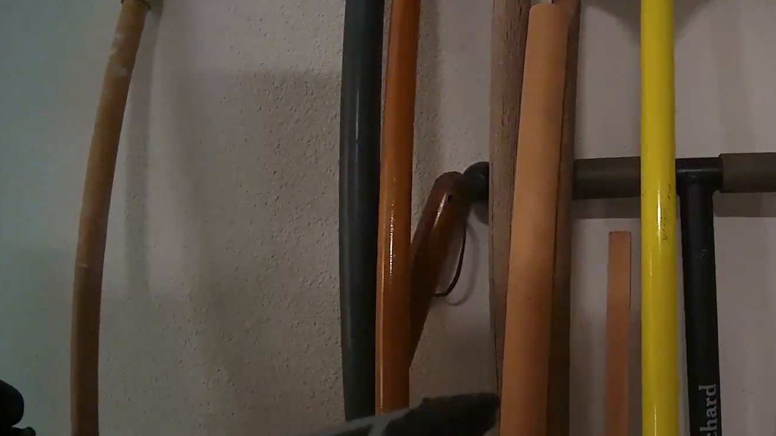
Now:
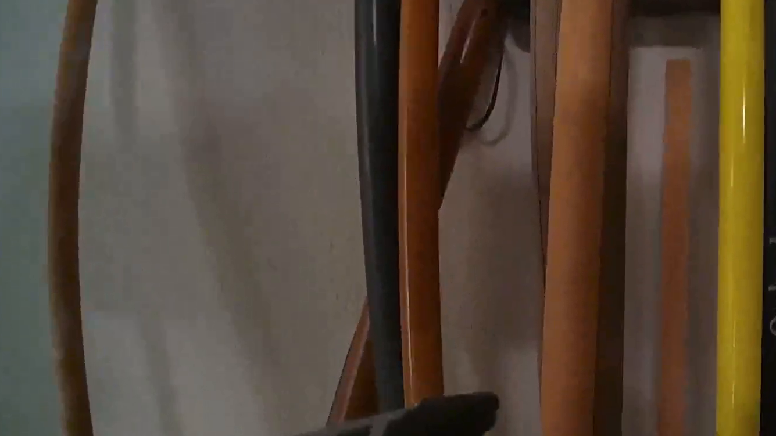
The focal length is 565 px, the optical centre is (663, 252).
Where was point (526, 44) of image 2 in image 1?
[485, 217]
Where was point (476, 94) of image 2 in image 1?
[445, 263]
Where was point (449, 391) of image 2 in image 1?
out of view
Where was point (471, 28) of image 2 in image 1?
[439, 209]
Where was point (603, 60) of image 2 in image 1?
[549, 252]
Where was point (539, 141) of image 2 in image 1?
[497, 312]
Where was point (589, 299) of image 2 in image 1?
out of view
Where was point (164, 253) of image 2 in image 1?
[165, 394]
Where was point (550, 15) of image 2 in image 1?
[506, 209]
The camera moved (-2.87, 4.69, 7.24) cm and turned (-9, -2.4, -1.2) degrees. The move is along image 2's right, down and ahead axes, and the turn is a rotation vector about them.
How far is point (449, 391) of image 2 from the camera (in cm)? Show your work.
Same point in image 1: out of view, so can't triangulate
Depth by eye ~ 46.9 cm
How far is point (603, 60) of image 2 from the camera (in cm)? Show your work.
Same point in image 1: (549, 252)
Lens distortion: small
Corrected for the turn = (549, 252) rotated by (9, 2.4, 1.2) degrees = (573, 161)
Parallax in y = 161 - 60 = 101 px
Pixels from centre = 161 - 252 = -91 px
Depth = (focal length * move down - pixels from centre * move ahead) / parallax = (565 * 4.69 - (-91) * 7.24) / 101 = (2649.85 - (-658.84)) / 101 = 3308.69 / 101 = 32.8 cm
